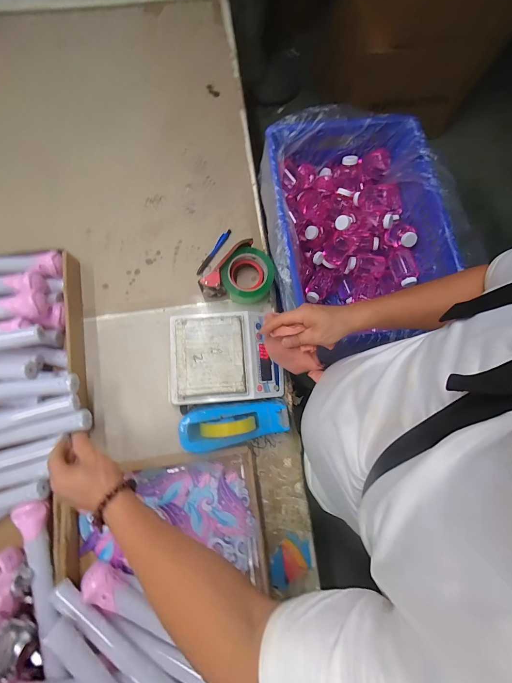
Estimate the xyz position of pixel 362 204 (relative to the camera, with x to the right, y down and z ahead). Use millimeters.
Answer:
(270, -348, 729)

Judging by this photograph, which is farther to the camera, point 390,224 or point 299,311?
point 390,224

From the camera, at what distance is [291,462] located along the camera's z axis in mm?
589

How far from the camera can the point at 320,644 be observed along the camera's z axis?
0.21 meters

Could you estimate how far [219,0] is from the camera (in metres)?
0.79

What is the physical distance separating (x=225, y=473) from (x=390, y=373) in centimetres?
37.7

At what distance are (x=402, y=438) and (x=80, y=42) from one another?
126.5 cm

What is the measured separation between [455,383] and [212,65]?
103.2 cm

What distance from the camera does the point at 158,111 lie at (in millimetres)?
804

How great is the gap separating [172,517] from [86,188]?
0.81m

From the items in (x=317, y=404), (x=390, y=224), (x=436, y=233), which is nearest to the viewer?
(x=317, y=404)

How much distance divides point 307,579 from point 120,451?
0.43m

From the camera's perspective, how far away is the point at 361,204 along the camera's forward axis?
731 mm

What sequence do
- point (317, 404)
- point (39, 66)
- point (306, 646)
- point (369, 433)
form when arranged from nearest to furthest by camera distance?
point (306, 646) < point (369, 433) < point (317, 404) < point (39, 66)

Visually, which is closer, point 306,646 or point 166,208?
point 306,646

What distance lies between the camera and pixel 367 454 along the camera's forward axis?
0.31 m

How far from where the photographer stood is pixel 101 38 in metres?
0.81

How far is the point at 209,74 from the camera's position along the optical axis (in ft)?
2.60

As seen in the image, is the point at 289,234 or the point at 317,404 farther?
the point at 289,234

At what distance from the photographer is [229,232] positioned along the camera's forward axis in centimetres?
66.5

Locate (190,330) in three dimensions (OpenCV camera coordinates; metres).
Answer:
(-0.125, -0.023, 0.547)

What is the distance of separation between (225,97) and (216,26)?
9.87 inches

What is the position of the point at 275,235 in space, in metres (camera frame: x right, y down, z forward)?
(0.039, -0.218, 0.584)
